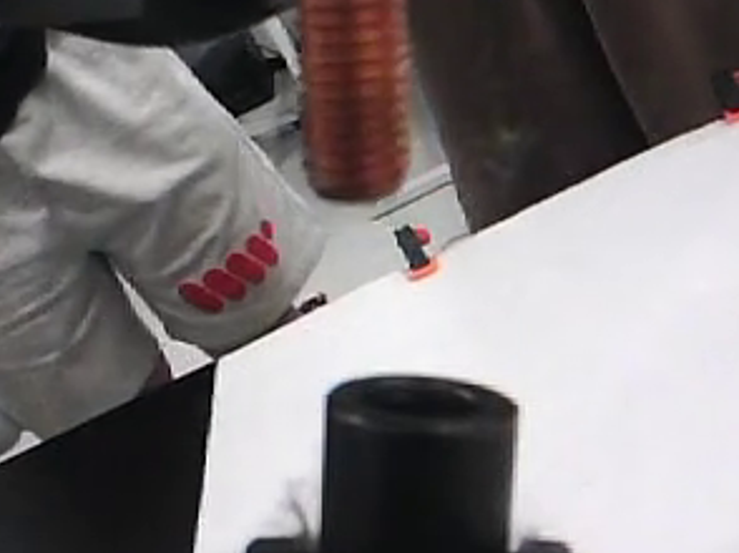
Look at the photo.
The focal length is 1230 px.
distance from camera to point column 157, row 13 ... 14.2 centimeters
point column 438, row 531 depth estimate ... 10.1 centimeters
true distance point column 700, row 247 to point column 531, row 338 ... 9.0 centimeters
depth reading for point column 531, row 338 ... 56.5 centimeters
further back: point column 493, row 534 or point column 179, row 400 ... Point column 179, row 400
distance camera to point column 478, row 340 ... 58.8 centimeters
